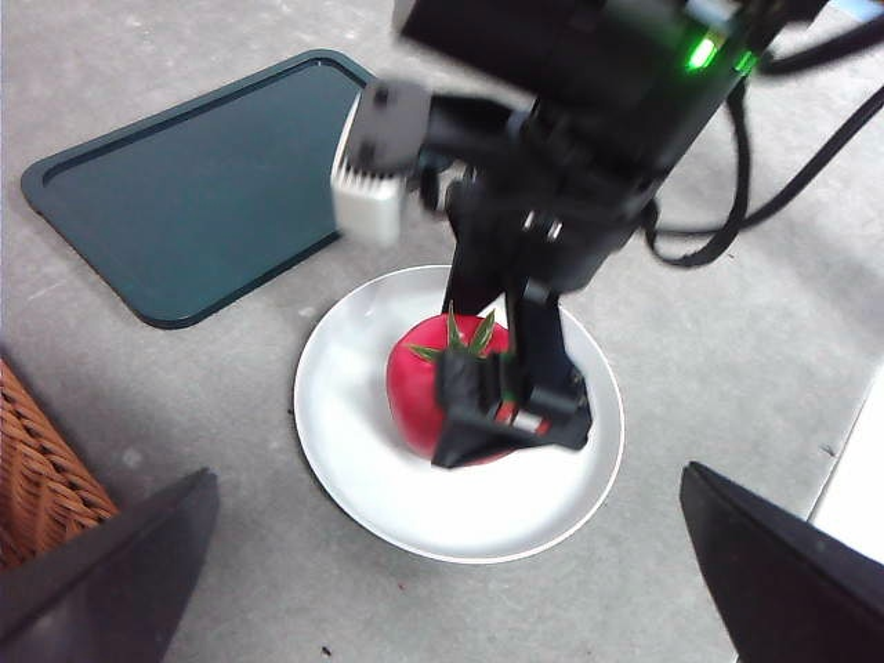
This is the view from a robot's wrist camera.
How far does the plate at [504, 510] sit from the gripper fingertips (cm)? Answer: 22.0
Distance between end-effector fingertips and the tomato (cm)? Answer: 17.8
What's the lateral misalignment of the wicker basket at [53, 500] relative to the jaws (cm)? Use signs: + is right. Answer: -15.7
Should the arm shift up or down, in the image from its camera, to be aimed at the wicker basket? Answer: down
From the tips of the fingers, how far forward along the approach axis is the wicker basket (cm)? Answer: 10.3
